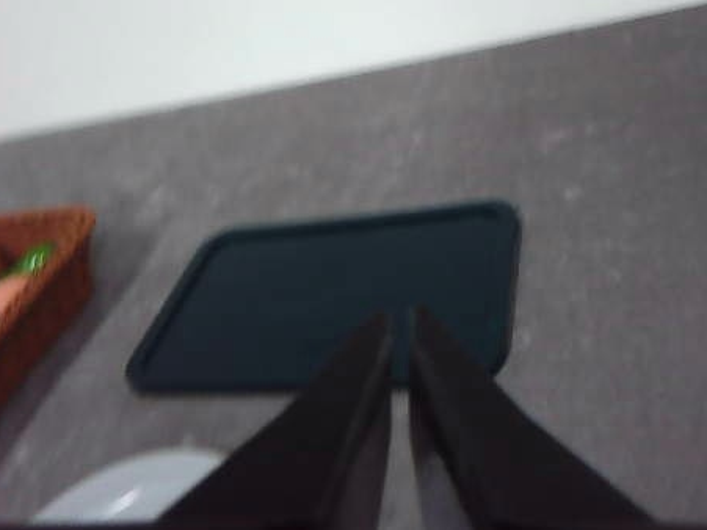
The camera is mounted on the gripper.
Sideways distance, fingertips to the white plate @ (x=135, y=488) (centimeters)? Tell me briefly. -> From here, 14.9 cm to the left.
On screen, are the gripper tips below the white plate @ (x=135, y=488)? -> No.
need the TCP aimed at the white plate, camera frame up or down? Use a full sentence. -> It has to go down to point at the white plate.
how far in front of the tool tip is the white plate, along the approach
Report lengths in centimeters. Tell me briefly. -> It's 20.6 cm.
